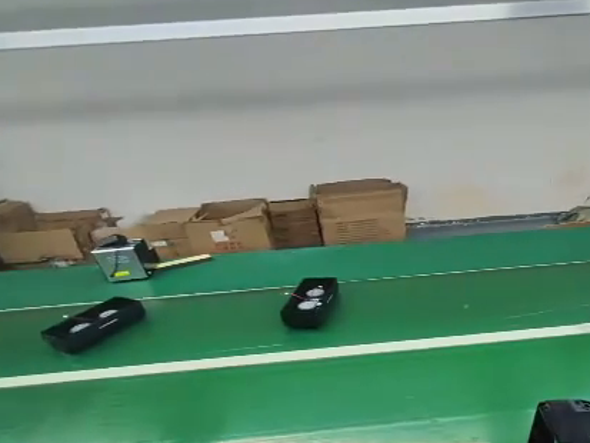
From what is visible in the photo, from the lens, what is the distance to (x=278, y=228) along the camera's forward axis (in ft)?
12.337

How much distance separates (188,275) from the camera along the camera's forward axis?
1677 millimetres

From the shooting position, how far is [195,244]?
3.682 m

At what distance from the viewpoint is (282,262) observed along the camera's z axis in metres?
1.698

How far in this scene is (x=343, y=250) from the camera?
5.943 feet

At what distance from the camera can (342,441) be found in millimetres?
703

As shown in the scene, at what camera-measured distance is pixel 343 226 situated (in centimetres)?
335.0

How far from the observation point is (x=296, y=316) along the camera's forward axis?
110.7 cm
